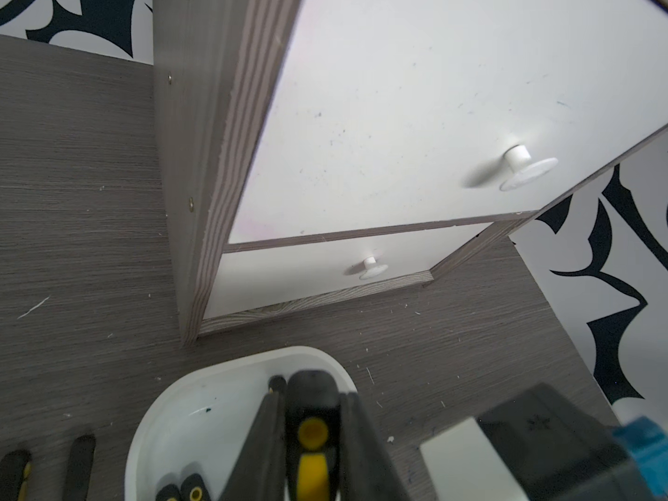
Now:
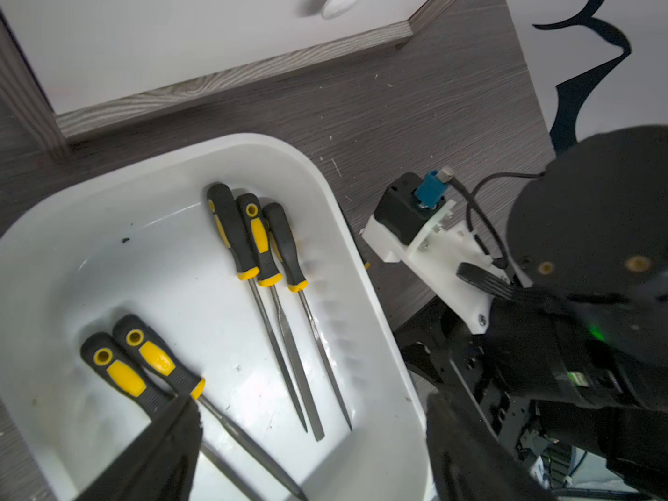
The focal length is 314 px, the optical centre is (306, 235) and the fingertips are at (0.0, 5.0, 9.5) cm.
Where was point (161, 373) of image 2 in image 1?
out of view
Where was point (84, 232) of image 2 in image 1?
[188, 399]
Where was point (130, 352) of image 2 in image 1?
out of view
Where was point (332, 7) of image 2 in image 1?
[366, 276]
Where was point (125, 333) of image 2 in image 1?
[190, 489]
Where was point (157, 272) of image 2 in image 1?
[219, 438]
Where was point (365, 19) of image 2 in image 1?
[394, 272]
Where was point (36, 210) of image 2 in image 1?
[171, 387]
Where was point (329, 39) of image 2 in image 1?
[369, 282]
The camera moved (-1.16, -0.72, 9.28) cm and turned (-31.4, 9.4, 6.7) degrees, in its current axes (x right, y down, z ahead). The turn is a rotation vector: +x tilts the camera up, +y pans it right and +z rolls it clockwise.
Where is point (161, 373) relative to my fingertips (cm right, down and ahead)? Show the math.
Same point in image 1: out of view, so can't triangulate
Depth ≈ 17.3 cm
Right of the camera ≈ -8.0 cm
Down from the camera ≈ 7.2 cm
From the fingertips = (right, down, depth) − fingertips = (-8.0, 7.2, 17.3) − (0.0, 5.0, 9.5) = (-8.0, 2.2, 7.8) cm
Is that point where the fingertips would close? no
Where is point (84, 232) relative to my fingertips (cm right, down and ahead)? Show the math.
Same point in image 1: (188, 399)
Lens distortion: small
With the camera's turn undone = (188, 399) rotated by (31.4, -9.4, -6.7) degrees = (153, 233)
Shift in x = 153 − 84 = 69 px
Pixels from centre = 153 − 306 = -153 px
Depth = (focal length × move right − pixels from centre × move ahead) / shift = (314 × (-1.16) − (-153) × 9.28) / 69 = (-364.24 − (-1419.84)) / 69 = 1055.6 / 69 = 15.3 cm
Right of the camera = (x − centre x) × depth / focal length = (84 − 306) × 15.3 / 314 = -10.8 cm
Down from the camera = (y − centre y) × depth / focal length = (232 − 235) × 15.3 / 314 = -0.1 cm
From the fingertips = (right, down, depth) − fingertips = (-10.8, -0.1, 15.3) − (0.0, 5.0, 9.5) = (-10.8, -5.1, 5.8) cm
Is that point where the fingertips would close? no
